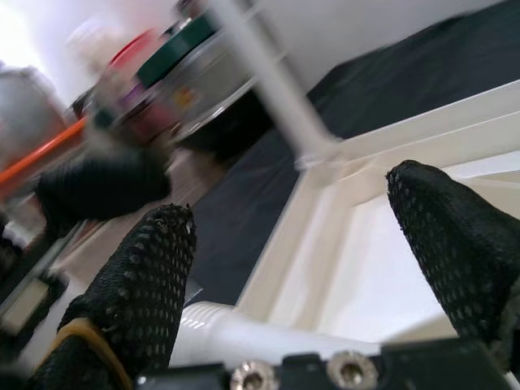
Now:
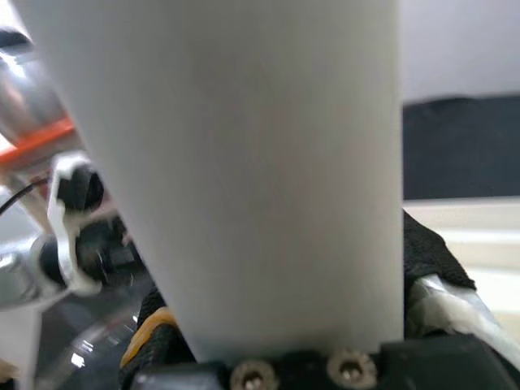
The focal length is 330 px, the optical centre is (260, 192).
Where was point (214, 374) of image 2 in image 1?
on the gripper
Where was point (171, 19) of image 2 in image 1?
out of view
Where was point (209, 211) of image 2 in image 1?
out of view
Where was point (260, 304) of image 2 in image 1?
out of view
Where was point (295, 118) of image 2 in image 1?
out of view
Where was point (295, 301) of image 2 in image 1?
out of view
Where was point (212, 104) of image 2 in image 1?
out of view
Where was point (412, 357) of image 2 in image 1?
on the gripper
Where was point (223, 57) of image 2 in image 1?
out of view
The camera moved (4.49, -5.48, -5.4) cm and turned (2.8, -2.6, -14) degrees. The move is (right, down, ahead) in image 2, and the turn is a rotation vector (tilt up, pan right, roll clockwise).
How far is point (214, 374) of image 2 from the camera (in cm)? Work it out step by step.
Same point in image 1: it moves with the camera, so can't triangulate
Estimated depth ≈ 5.8 cm
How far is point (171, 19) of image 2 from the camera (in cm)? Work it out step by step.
Same point in image 1: out of view, so can't triangulate
Estimated depth ≈ 4.0 cm
